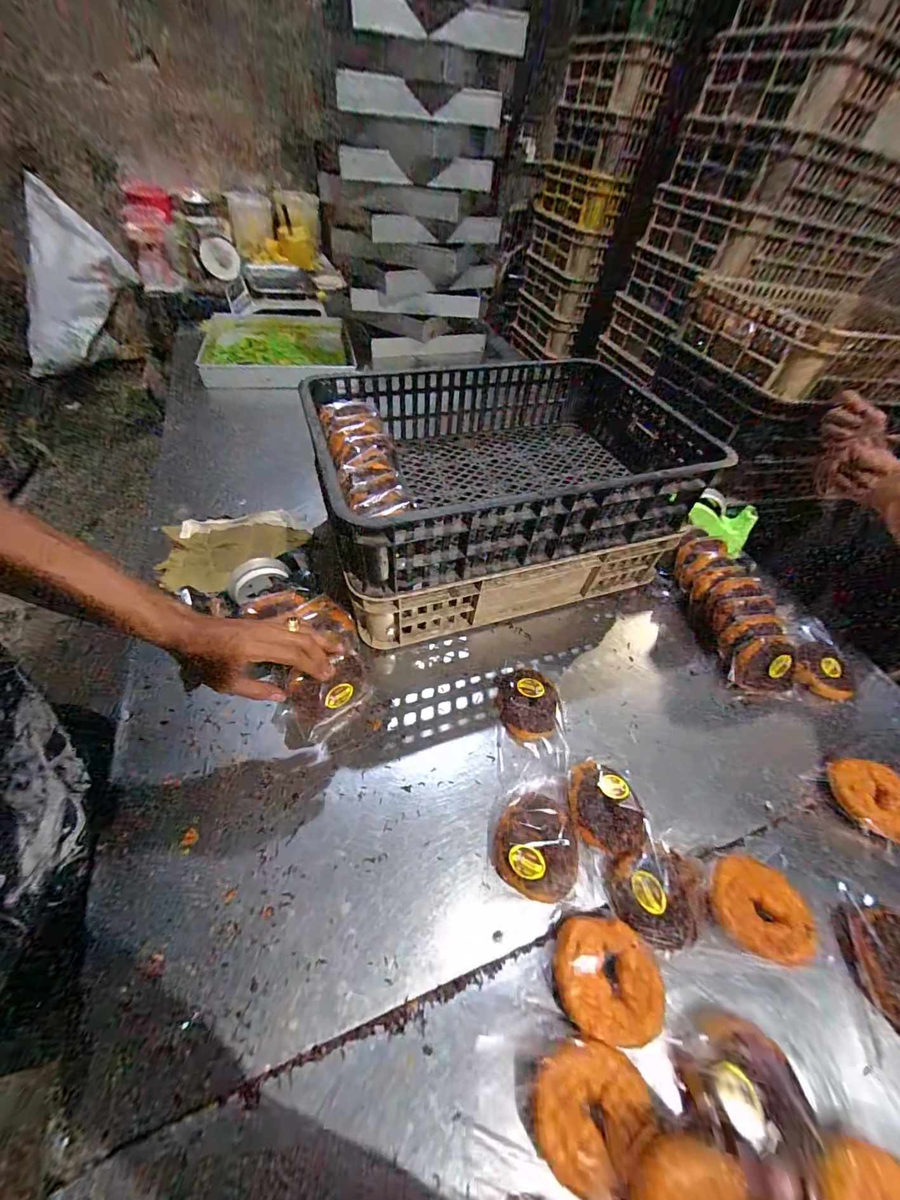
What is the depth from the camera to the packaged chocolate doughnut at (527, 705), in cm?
59.9
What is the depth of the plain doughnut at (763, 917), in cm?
46.1
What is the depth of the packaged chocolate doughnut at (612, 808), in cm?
51.1
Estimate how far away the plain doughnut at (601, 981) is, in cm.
41.2
